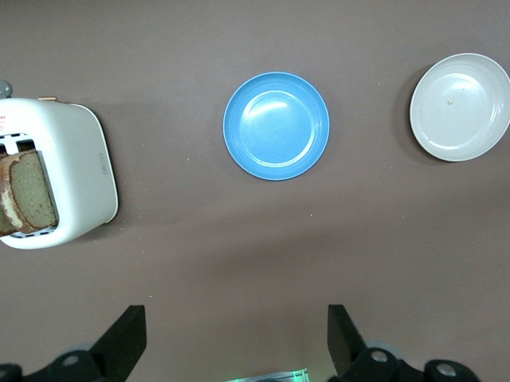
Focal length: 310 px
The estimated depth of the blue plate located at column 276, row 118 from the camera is 58.8 cm.
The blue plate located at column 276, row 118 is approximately 19.7 cm in width.
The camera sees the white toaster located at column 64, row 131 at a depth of 46.4 cm.
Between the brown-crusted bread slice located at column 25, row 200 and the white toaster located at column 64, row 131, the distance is 12.1 cm.
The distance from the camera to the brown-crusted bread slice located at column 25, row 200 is 40.2 cm.
